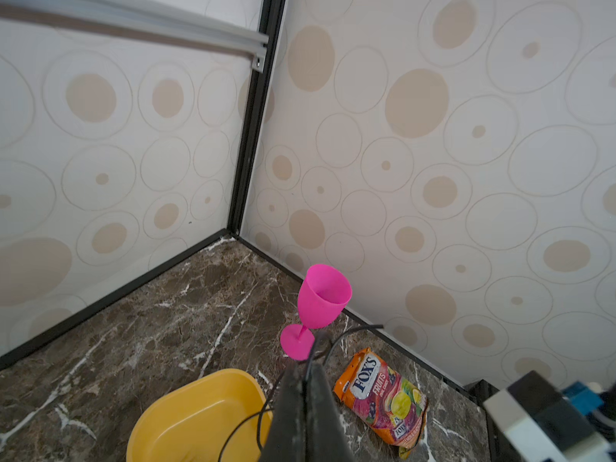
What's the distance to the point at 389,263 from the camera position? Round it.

About 60 cm.

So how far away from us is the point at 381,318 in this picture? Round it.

About 66 cm.

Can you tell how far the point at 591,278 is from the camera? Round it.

About 44 cm.

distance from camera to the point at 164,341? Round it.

About 44 cm.

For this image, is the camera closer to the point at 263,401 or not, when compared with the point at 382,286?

Yes.

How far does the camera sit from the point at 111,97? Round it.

About 35 cm.

